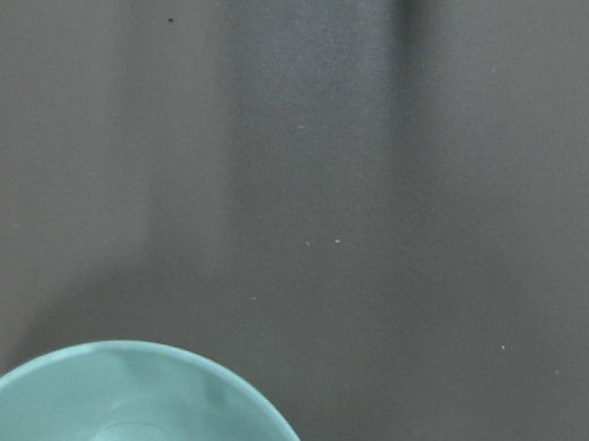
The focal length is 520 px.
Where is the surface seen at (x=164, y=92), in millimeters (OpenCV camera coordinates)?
(-59, -58, 235)

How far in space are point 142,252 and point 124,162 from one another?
1.61 inches

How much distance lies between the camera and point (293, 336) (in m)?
0.221

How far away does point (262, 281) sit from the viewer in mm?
224

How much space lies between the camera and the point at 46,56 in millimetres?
238

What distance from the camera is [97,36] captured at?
0.784 feet

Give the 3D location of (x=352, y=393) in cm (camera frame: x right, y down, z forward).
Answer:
(2.4, 7.3, 21.7)

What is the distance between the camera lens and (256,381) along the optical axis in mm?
219

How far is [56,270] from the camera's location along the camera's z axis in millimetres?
227

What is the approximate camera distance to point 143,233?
0.228m

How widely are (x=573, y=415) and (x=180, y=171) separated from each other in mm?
198

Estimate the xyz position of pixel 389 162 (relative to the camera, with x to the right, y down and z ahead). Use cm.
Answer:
(4.2, -2.6, 22.9)

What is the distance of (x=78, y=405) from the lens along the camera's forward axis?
7.77 inches

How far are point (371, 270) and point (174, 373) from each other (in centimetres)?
9.1

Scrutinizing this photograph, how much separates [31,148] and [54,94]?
26 millimetres

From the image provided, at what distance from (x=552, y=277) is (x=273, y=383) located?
128 mm

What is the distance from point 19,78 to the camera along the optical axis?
0.779 feet

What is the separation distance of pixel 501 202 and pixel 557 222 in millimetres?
26
